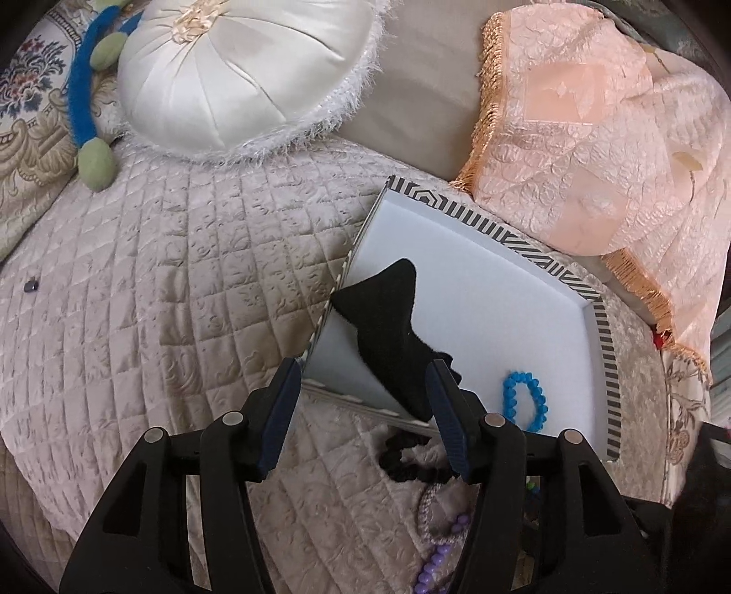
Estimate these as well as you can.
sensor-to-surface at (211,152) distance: 25 cm.
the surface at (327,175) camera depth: 31 cm.
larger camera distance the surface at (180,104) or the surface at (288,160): The surface at (288,160).
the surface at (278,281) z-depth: 22 cm.
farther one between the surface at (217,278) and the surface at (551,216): The surface at (551,216).
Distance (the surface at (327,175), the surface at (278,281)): 16 cm.
